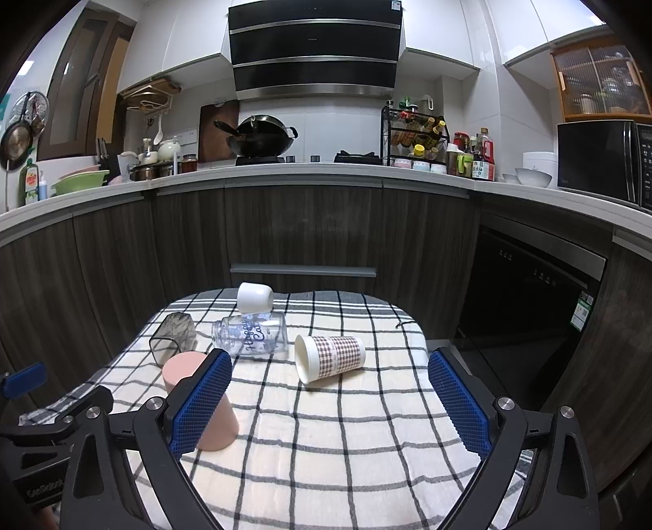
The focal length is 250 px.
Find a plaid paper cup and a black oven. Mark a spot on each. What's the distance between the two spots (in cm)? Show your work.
Plaid paper cup: at (330, 357), depth ≈ 33.7 cm
Black oven: at (530, 310), depth ≈ 54.9 cm
Difference across the image ≈ 57.7 cm
Depth difference = 54.9 - 33.7 = 21.2 cm
Total distance = √(difference across the image² + depth difference²) = √(57.7² + 21.2²) = 61.5 cm
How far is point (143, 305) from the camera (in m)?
0.869
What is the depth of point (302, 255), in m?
0.958
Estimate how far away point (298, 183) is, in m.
0.850
